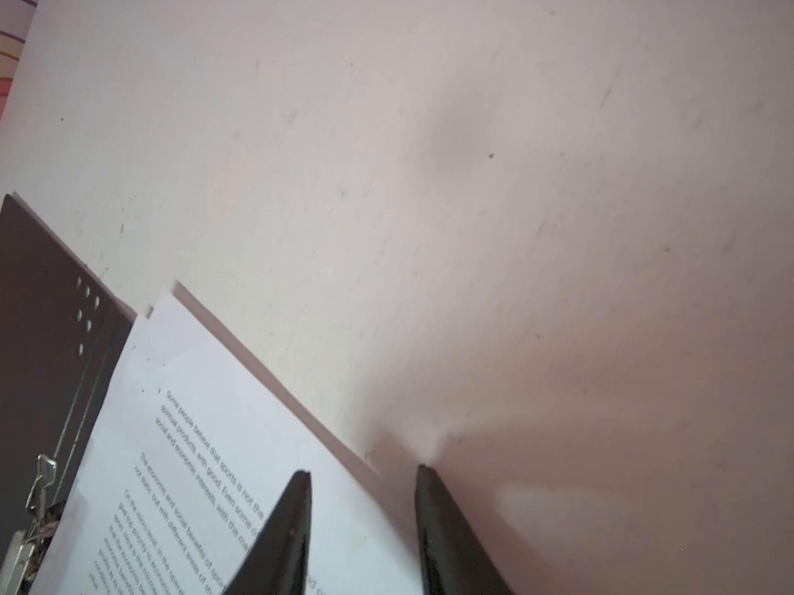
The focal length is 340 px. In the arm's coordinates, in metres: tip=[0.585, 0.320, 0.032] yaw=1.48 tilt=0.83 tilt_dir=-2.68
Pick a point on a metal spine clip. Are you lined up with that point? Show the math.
Metal spine clip: pixel (37, 497)
Where the gripper would land if it went straight down: (378, 476)
Offset right in the image ~ -0.236 m
Offset up in the image ~ -0.041 m
Image right, in the arm's axes = (cos(yaw), sin(yaw)) = (cos(1.48), sin(1.48)) = (0.091, 0.996)
Image up, in the arm's axes = (-sin(yaw), cos(yaw)) = (-0.996, 0.091)
Move = offset right * image right + offset up * image up = -0.236 * (0.091, 0.996) + (-0.041) * (-0.996, 0.091) = (0.019, -0.239) m
Goal = tip + move = (0.585, 0.320) + (0.019, -0.239) = (0.604, 0.081) m
Length of the move = sqrt(0.019**2 + (-0.239)**2) = 0.240 m
Lined up (within 0.02 m)? 0.240 >= 0.02, so no
